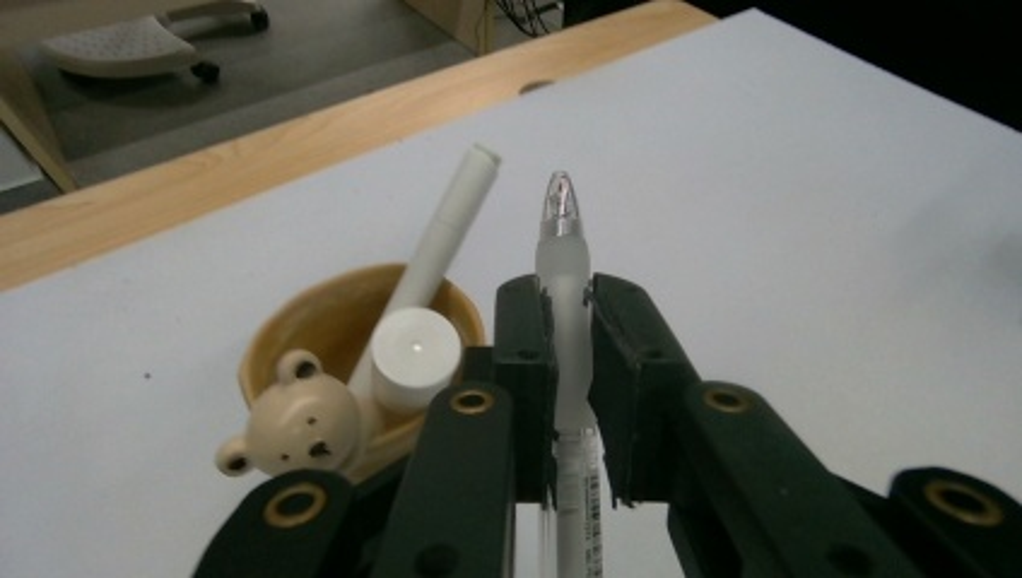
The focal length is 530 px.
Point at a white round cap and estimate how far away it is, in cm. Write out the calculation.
Position in the image: (415, 343)
Endpoints: (416, 309), (416, 410)
Apparent span = 410 - 309 = 101 px
Physical span ~ 2.9 cm
Depth = focal length * physical span / apparent span = 530 * 2.9 / 101 = 15.2 cm
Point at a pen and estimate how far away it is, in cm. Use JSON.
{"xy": [562, 249], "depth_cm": 10.1}
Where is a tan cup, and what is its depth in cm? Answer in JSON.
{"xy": [324, 321], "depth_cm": 18.6}
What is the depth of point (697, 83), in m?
0.427
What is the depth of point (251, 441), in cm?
12.7
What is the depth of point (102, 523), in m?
0.202
